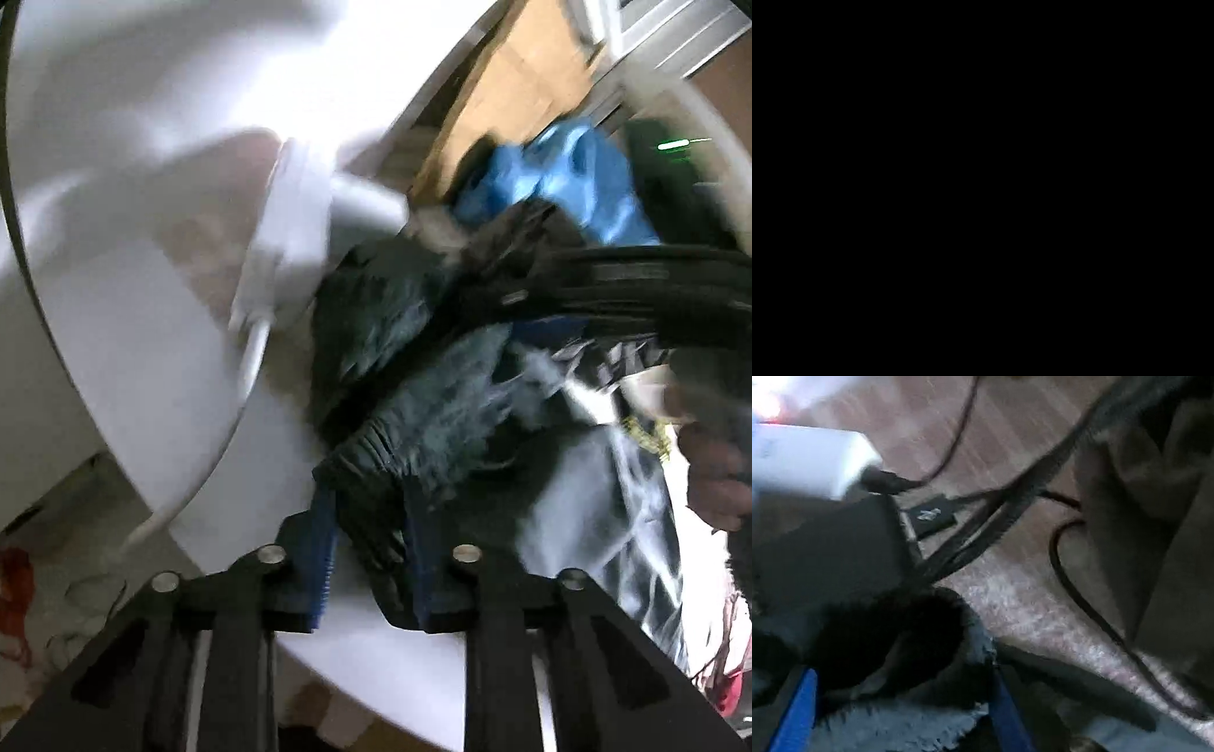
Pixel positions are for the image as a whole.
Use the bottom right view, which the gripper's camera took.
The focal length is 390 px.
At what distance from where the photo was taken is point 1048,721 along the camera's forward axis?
0.084 meters

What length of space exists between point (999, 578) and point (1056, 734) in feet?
0.266

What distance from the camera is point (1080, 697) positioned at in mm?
131

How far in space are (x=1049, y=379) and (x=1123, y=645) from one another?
0.425 feet

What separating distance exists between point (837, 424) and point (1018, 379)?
9.6 cm

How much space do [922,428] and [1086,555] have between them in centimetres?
9.6

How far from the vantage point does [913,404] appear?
17.9cm

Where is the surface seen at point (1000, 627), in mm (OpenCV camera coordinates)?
(7, 24, 149)

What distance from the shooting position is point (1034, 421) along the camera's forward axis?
17.4 centimetres

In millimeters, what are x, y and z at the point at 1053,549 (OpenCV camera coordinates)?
(29, -6, 154)

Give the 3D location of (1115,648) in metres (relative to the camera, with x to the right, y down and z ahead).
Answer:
(0.053, 0.032, 0.144)

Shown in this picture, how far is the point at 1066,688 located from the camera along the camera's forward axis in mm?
132

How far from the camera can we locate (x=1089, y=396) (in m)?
0.176

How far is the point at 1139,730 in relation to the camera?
0.412ft

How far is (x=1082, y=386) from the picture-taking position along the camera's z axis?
0.177m

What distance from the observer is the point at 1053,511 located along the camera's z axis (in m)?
0.158
